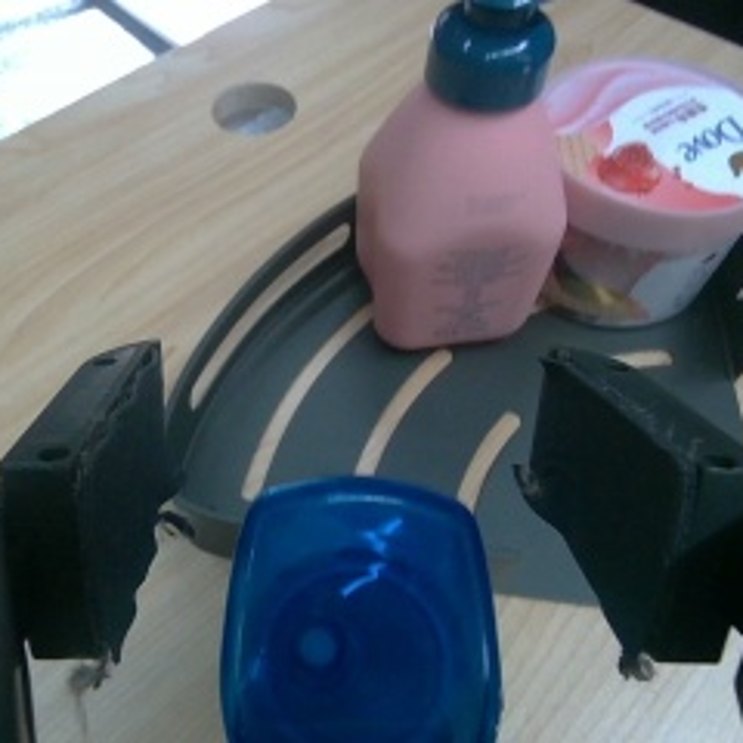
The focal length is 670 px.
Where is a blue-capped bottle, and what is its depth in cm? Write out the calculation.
Position in the image: (462, 215)
Endpoints: (362, 179), (559, 167)
Span in pixels = √((559 - 362)² + (179 - 167)²) = 197 px
Physical span ≈ 6.9 cm
Depth = focal length · physical span / span in pixels = 670 · 6.9 / 197 = 23.5 cm
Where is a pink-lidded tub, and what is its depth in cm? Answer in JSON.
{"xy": [657, 178], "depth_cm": 25.0}
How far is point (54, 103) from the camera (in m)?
1.397
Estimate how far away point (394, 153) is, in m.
0.233
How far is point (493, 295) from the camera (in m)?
0.262
